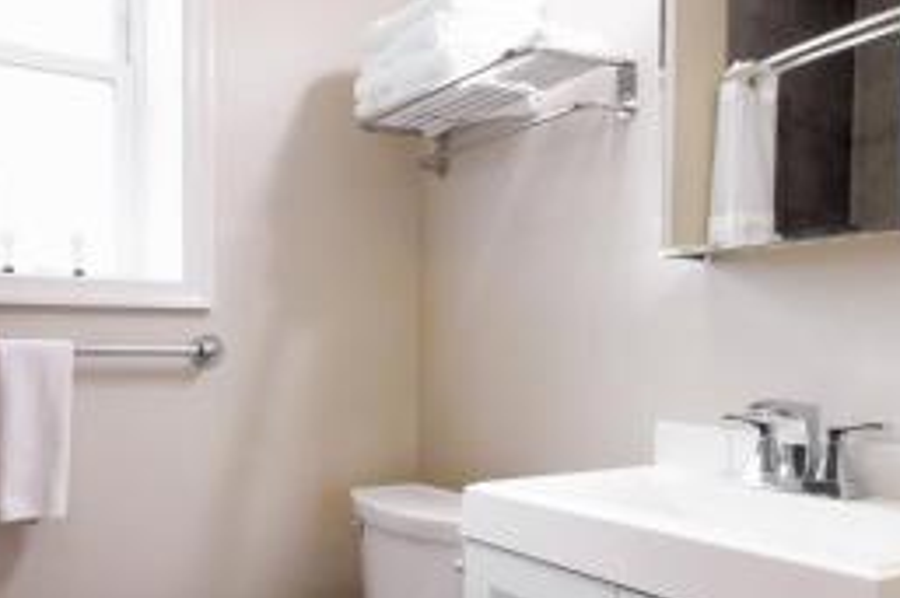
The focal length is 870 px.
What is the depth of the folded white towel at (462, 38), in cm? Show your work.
Endpoints: (368, 38), (534, 38)
Real size: about 29.5 cm
Size in the image = 534 - 368 = 166 px
Distance from the camera = focal length * real size / size in the image = 870 * 29.5 / 166 = 154.6 cm
